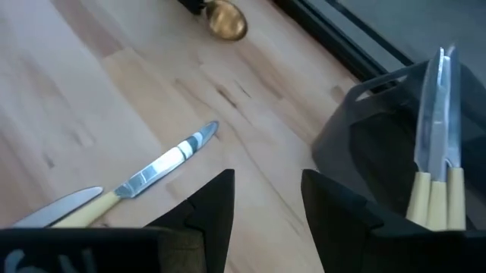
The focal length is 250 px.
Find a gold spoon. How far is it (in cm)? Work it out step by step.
Position in the image: (226, 21)
Edge pixels: (207, 20), (245, 20)
Apparent size = 245 - 207 = 38 px
Physical size ≈ 4.6 cm
Distance from the camera = focal length * physical size / apparent size = 250 * 4.6 / 38 = 30.3 cm
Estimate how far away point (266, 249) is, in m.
0.206
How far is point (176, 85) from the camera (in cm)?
25.5
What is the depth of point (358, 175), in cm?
18.7
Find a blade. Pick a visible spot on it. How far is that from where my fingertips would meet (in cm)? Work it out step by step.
Where the fingertips would meet: at (272, 179), depth ≈ 10.9 cm
Blade: at (178, 155), depth ≈ 22.6 cm
Ahead = object depth - fingertip depth = 22.6 - 10.9 = 11.7 cm
Right of the fingertips ≈ -7.4 cm
Down from the fingertips ≈ -0.2 cm
Straight-line distance = sqrt(ahead^2 + right^2 + down^2) = sqrt(11.7^2 + (-7.4)^2 + (-0.2)^2) = 13.8 cm
